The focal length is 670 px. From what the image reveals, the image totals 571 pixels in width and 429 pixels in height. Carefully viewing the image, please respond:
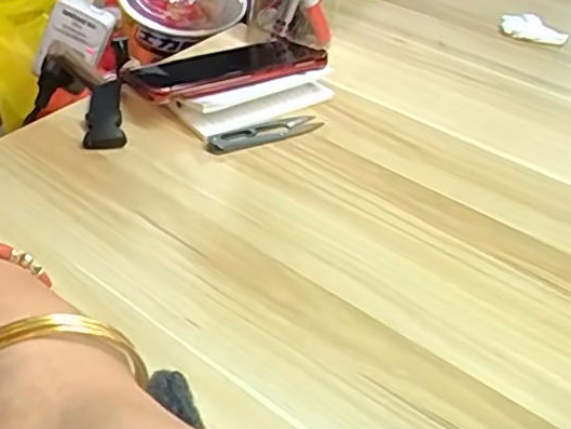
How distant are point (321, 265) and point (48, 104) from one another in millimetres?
366

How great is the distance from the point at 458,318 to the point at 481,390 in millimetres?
50

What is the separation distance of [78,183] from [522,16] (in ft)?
1.77

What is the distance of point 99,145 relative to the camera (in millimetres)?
491

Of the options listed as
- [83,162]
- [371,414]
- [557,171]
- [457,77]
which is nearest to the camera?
[371,414]

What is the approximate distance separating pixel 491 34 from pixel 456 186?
283mm

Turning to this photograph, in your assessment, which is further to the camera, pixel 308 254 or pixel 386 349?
pixel 308 254

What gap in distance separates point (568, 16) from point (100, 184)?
0.57 metres

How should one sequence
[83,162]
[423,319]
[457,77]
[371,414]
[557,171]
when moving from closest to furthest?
1. [371,414]
2. [423,319]
3. [83,162]
4. [557,171]
5. [457,77]

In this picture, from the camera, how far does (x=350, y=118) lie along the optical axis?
57.2 cm

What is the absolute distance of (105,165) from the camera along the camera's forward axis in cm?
48.0

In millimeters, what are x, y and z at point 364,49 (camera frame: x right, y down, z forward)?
(78, -166, 673)

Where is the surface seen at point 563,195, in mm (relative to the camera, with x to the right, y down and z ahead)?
(206, -15, 527)

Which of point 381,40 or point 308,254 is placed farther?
point 381,40

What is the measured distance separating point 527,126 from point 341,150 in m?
0.18

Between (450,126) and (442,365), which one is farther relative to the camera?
(450,126)

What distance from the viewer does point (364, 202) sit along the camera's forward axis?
19.21 inches

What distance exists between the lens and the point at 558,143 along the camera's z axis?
583mm

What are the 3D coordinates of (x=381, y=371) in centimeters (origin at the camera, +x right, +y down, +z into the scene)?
(5.1, 8.5, 37.7)

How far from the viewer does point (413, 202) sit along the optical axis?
49.4cm

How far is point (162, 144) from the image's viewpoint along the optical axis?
0.51 metres

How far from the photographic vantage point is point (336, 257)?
43.8 centimetres

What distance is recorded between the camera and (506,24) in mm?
743
